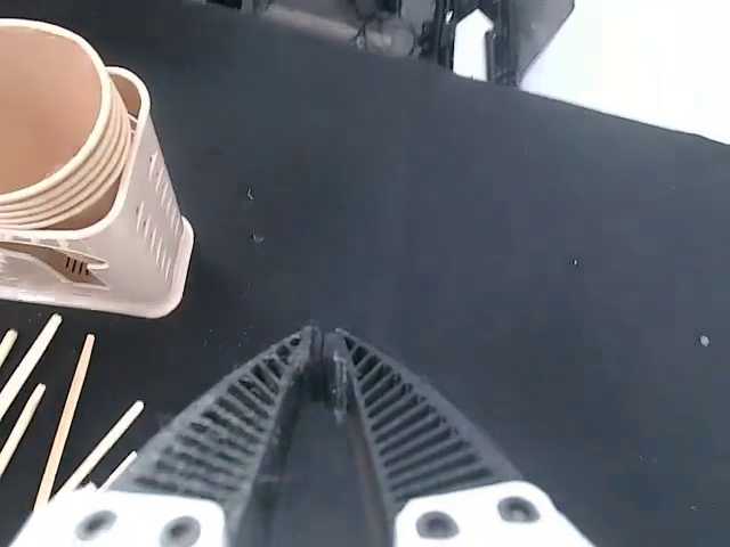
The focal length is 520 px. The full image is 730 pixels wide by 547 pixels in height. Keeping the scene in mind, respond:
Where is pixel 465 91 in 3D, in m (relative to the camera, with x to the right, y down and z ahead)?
(0.091, -0.148, 0.440)

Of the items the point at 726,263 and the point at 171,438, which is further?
the point at 726,263

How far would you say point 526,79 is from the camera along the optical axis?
0.993 meters

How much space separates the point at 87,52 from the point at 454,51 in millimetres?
936

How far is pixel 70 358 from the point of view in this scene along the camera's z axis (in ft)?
1.021

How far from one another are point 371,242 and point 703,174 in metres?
0.325

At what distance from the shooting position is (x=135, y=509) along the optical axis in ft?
0.244

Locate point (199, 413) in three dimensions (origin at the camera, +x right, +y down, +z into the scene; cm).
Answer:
(-3.0, 2.7, 9.6)

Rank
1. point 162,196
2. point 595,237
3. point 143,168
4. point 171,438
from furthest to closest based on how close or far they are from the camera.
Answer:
point 595,237 → point 162,196 → point 143,168 → point 171,438

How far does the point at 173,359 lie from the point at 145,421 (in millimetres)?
39

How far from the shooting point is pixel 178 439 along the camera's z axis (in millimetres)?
91

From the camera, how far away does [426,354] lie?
0.362 m

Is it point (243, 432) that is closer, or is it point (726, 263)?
point (243, 432)

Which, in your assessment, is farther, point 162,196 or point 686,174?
point 686,174

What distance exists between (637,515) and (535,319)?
0.489ft

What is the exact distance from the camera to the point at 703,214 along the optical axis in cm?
45.7

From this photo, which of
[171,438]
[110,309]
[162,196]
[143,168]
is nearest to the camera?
[171,438]

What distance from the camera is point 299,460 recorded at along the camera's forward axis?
0.322 metres

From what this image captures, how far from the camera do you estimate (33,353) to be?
0.307 metres

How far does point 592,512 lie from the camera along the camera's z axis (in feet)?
1.159

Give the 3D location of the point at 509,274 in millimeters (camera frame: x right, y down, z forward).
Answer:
(115, 6, 396)

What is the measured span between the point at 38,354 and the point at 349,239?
208mm

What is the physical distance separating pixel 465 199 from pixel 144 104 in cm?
25.5
